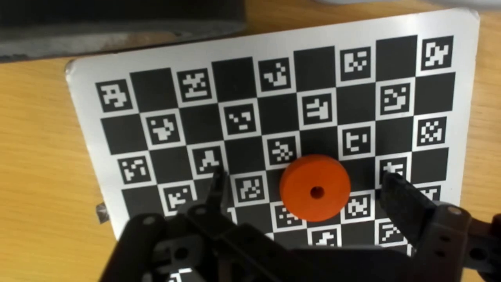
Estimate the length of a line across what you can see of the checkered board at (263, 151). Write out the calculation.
True size ≈ 19.9 cm
Edges: (96, 174), (467, 125)
Apparent size = √((467 - 96)² + (174 - 125)²) = 374 px
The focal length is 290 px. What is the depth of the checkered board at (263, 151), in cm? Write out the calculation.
Distance = focal length × true size / apparent size = 290 × 19.9 / 374 = 15.4 cm
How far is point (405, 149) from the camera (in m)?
0.155
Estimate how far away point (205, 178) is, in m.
0.157
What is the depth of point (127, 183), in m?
0.157
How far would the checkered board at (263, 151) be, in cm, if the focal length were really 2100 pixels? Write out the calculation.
Distance = focal length × true size / apparent size = 2100 × 19.9 / 374 = 111.7 cm
